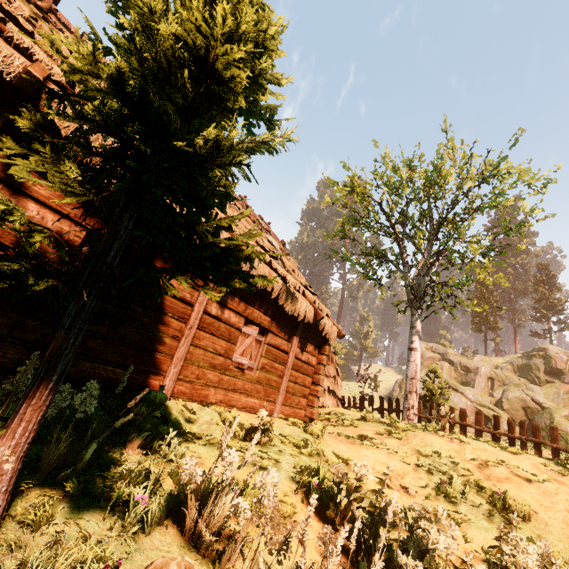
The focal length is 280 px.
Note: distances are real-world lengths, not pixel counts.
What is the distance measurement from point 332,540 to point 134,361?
411 centimetres

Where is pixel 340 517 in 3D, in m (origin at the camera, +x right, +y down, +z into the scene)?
(0.74, 3.09, 3.77)

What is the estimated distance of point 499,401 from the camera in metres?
28.7

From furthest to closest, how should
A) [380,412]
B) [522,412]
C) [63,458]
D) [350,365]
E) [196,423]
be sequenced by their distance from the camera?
[350,365] → [522,412] → [380,412] → [196,423] → [63,458]

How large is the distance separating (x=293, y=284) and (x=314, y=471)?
5.61 m

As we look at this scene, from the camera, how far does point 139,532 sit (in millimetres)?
2645

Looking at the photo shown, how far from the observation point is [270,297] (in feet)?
27.1

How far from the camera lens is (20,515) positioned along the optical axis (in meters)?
2.24

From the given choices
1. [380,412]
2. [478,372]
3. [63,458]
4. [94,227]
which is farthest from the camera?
[478,372]

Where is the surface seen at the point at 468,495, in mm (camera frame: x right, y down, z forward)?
(3653, 4181, 5633)

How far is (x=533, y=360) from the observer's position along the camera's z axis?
3584cm

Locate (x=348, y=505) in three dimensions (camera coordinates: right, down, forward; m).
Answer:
(0.84, 2.91, 3.74)

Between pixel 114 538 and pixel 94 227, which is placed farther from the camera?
pixel 94 227

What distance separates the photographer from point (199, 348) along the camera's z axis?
6.30 meters

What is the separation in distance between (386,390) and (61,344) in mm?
62171

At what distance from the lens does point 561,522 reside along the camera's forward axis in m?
5.21

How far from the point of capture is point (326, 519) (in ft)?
13.0

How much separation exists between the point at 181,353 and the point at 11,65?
4855 millimetres

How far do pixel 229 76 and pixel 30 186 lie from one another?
12.7ft

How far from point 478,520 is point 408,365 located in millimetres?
9420

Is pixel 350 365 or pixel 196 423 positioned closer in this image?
pixel 196 423

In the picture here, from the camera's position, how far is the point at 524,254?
6116cm

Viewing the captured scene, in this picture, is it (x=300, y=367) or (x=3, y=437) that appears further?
(x=300, y=367)
